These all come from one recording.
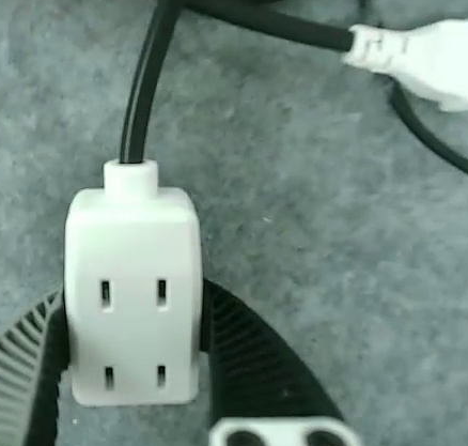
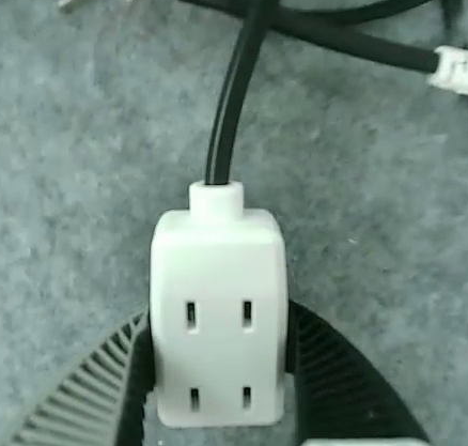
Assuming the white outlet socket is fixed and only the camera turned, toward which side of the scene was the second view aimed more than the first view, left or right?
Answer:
left
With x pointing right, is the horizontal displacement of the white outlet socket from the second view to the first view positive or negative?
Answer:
negative
